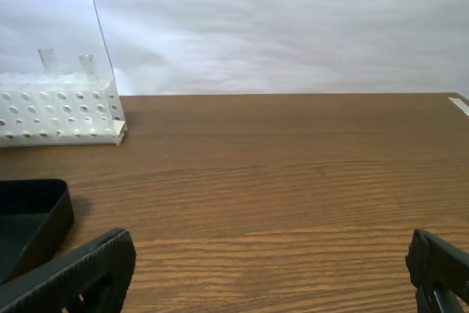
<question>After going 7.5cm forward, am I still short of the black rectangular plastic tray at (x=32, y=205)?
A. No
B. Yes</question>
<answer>B. Yes</answer>
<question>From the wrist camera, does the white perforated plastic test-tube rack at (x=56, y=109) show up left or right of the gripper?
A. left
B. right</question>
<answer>A. left</answer>
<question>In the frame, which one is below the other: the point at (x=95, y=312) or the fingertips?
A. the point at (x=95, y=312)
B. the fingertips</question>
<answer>A. the point at (x=95, y=312)</answer>
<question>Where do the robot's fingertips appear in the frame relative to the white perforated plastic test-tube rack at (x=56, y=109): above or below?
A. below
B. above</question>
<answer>A. below</answer>
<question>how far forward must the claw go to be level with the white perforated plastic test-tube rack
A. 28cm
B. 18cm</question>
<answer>A. 28cm</answer>
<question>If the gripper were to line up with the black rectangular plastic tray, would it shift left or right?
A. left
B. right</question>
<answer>A. left</answer>
